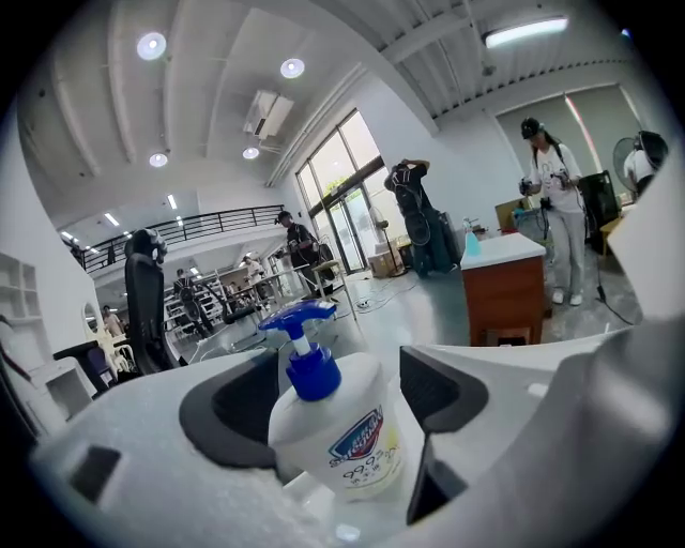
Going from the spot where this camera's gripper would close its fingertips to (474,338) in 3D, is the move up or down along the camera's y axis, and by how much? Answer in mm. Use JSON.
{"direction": "down", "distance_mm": 338}

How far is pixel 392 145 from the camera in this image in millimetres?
2990

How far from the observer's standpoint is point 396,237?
12.790ft

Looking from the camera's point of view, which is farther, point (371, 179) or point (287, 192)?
point (287, 192)

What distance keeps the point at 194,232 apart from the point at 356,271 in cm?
558.2

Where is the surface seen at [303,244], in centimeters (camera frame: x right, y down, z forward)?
(-52.0, -34.0, 213.5)

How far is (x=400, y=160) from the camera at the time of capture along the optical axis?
9.834 ft

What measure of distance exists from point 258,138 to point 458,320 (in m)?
7.367

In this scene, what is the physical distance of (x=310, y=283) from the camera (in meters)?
1.739

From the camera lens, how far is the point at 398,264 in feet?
10.968

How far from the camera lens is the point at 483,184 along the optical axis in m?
2.127

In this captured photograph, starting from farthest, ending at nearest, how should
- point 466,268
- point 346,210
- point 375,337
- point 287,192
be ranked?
point 287,192, point 346,210, point 375,337, point 466,268

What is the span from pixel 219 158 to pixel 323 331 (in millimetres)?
7295

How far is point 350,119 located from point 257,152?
3.147m

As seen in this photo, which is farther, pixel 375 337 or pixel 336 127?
pixel 336 127

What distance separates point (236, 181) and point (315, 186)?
10.849 feet

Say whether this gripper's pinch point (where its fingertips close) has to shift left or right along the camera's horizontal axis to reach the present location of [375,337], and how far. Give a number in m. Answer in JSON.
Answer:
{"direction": "right", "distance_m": 0.263}

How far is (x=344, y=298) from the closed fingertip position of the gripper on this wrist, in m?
2.721

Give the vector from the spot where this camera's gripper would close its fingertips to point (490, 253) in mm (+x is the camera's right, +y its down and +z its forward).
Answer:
(767, -140, 557)

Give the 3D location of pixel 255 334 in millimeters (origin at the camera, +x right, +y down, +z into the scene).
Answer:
(-1352, 1013, 2250)

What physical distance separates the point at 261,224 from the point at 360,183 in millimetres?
4078

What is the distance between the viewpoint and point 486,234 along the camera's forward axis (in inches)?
84.94

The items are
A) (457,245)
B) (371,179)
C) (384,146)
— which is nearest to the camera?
(457,245)

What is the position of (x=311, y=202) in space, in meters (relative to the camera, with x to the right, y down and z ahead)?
(-1.137, -2.539, 5.821)

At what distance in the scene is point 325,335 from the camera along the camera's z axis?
5.169 feet

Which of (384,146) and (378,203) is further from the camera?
(378,203)

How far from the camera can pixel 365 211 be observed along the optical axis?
14.345 ft
